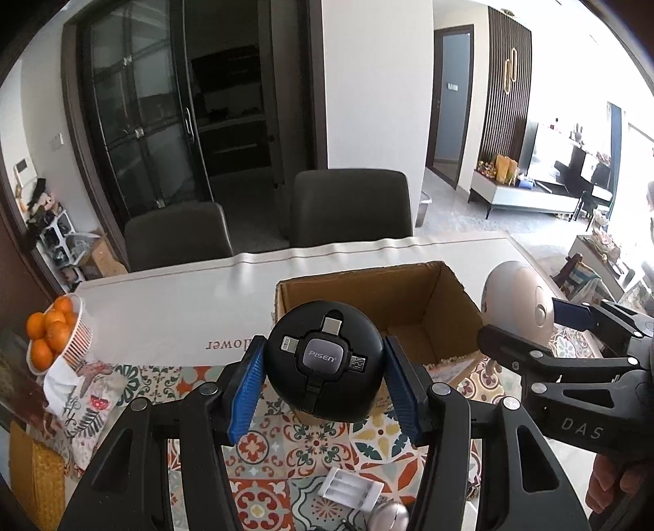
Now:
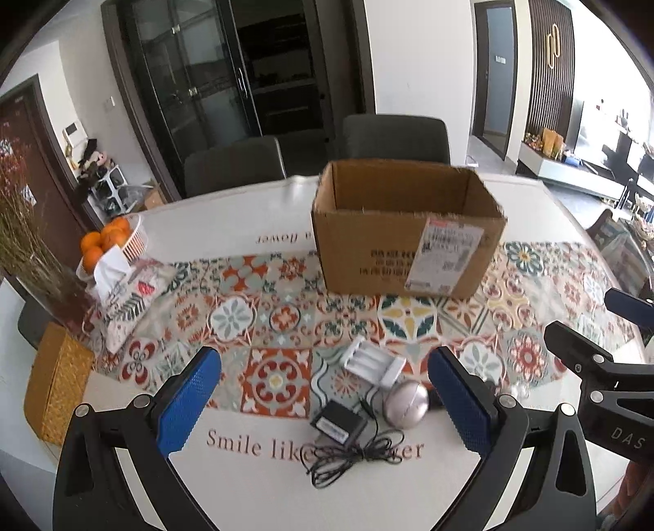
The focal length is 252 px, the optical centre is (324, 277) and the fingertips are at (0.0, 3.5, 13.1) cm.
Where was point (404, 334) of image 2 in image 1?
[378, 456]
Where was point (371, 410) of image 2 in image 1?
[355, 528]
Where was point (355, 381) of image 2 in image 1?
[335, 506]
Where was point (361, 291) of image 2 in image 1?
[328, 418]
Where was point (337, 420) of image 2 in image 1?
out of view
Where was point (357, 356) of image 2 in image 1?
[335, 485]
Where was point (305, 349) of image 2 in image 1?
[280, 480]
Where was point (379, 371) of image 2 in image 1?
[359, 496]
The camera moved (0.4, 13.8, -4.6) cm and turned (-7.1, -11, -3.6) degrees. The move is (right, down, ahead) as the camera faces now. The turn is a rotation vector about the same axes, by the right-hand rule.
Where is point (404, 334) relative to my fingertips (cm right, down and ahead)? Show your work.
Match in image 1: (378, 456)
Lens distortion: too large to triangulate
Depth ≈ 33.6 cm
Right of the camera ≈ 11.3 cm
Down from the camera ≈ 8.0 cm
From the fingertips = (right, down, depth) − fingertips = (11.3, 8.0, 33.6) − (0.0, 3.5, 13.1) = (11.3, 4.5, 20.5) cm
Between the fingers? no
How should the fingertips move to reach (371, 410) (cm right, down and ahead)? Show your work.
Match in image 1: (355, 528)
Lens distortion: too large to triangulate
Depth ≈ 26.9 cm
Right of the camera ≈ 5.7 cm
Down from the camera ≈ 15.9 cm
From the fingertips = (right, down, depth) − fingertips = (5.7, 15.9, 26.9) − (0.0, 3.5, 13.1) = (5.7, 12.4, 13.8) cm
Between the fingers? no
